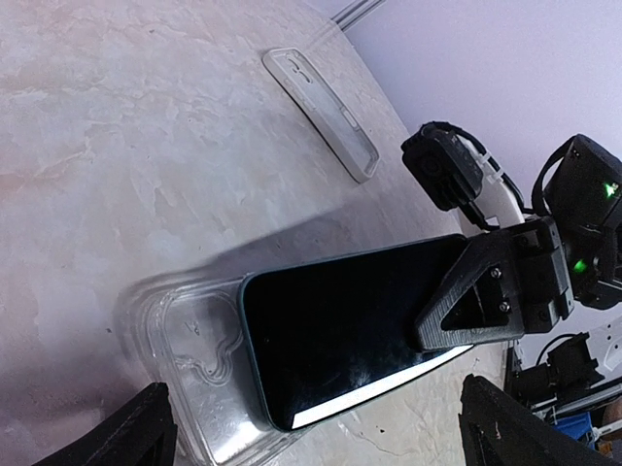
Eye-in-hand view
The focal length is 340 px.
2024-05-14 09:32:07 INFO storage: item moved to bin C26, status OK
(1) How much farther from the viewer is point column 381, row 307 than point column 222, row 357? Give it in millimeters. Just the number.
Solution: 25
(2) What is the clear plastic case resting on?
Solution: The pale, marbled surface
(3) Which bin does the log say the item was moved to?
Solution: C26
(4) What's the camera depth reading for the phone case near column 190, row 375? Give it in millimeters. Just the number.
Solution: 118
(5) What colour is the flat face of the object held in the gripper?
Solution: Black
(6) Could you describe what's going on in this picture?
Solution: A black robotic gripper is holding a dark, rounded rectangular object that looks like a phone, just over a clear plastic tray or case on a pale, marbled surface. Another flat, pale rectangular item lies farther back, and there is a plain light wall or backdrop behind.
